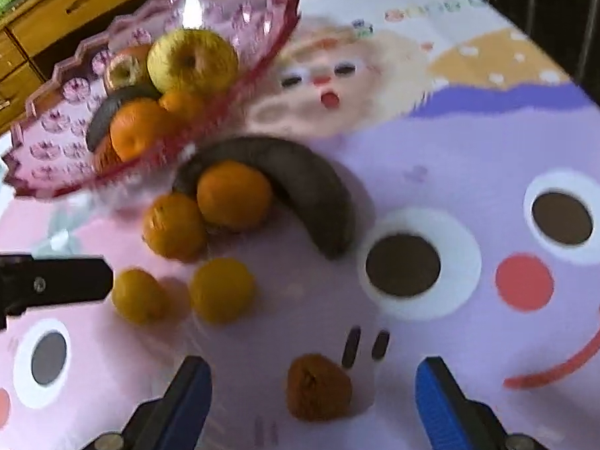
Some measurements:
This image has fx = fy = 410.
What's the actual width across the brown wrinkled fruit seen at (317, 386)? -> 0.029 m
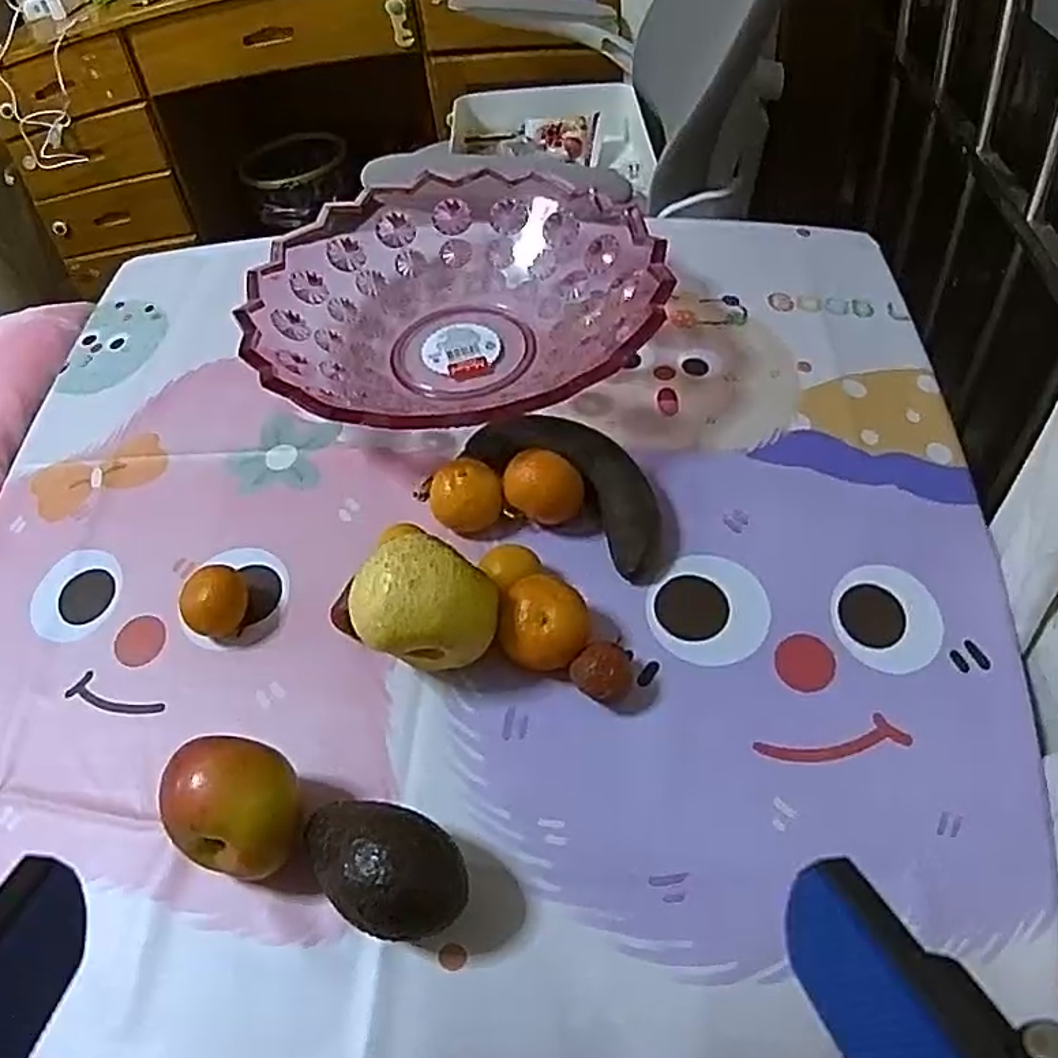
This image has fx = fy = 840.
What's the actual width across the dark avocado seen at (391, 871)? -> 0.062 m
